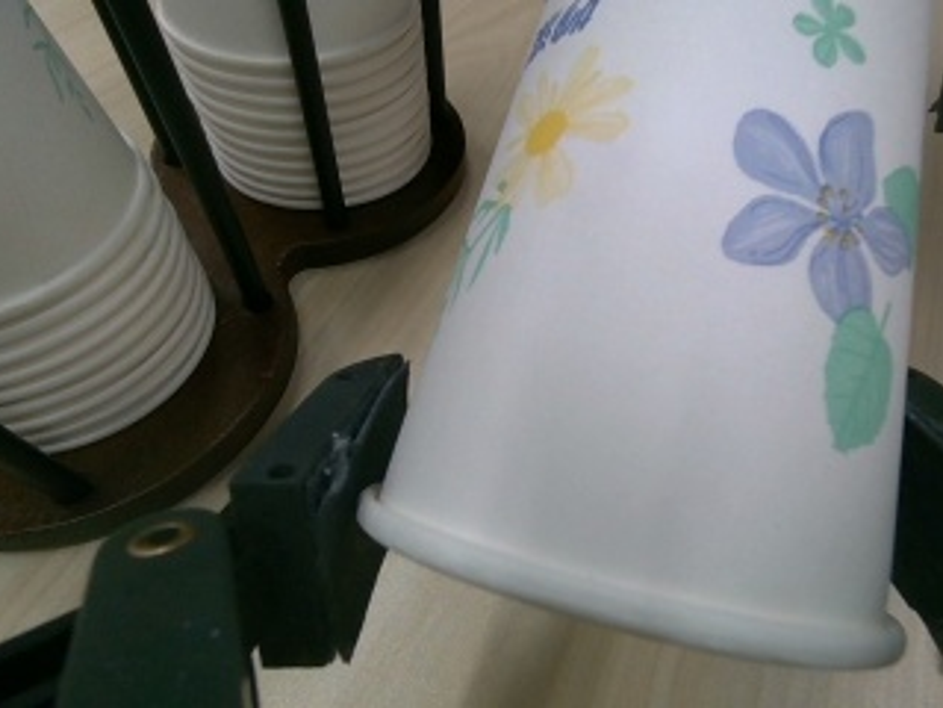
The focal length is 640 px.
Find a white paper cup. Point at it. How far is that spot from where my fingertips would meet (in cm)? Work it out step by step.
Where the fingertips would meet: at (612, 396), depth ~ 11.4 cm
White paper cup: at (670, 340), depth ~ 5.3 cm
Ahead = object depth - fingertip depth = 5.3 - 11.4 = -6.1 cm
Right of the fingertips ~ 0.0 cm
Down from the fingertips ~ -0.9 cm
Straight-line distance = sqrt(ahead**2 + right**2 + down**2) = sqrt((-6.1)**2 + 0.0**2 + (-0.9)**2) = 6.2 cm
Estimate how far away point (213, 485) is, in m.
0.162
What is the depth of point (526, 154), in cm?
6.3
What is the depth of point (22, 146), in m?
0.112
